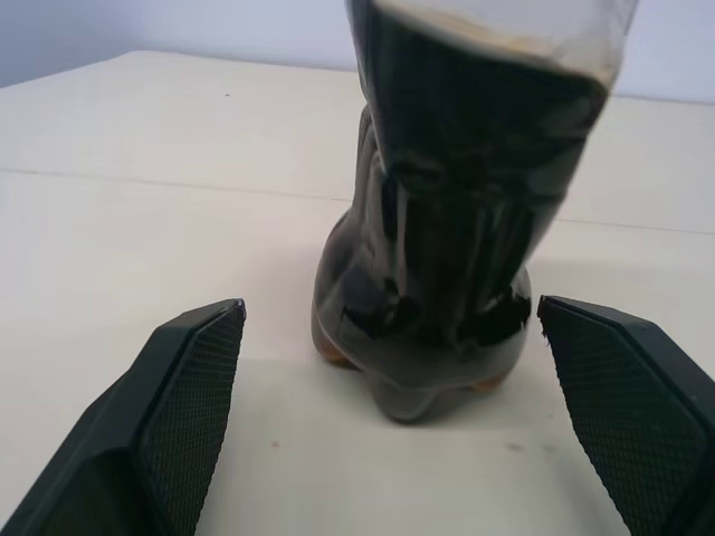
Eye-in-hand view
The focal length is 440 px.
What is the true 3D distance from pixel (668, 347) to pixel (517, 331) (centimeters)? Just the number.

3.0

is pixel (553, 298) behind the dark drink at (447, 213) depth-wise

yes

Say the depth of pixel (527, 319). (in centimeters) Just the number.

12.4

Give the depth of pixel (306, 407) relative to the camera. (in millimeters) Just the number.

109

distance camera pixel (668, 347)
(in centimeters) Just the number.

7.0

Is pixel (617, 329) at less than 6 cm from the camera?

no

